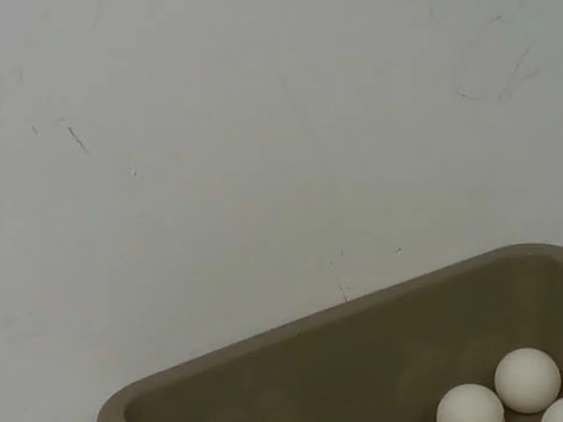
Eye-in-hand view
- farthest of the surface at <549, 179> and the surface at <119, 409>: the surface at <549, 179>
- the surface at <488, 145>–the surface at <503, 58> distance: 5.0 centimeters
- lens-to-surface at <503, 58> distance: 60.1 centimeters
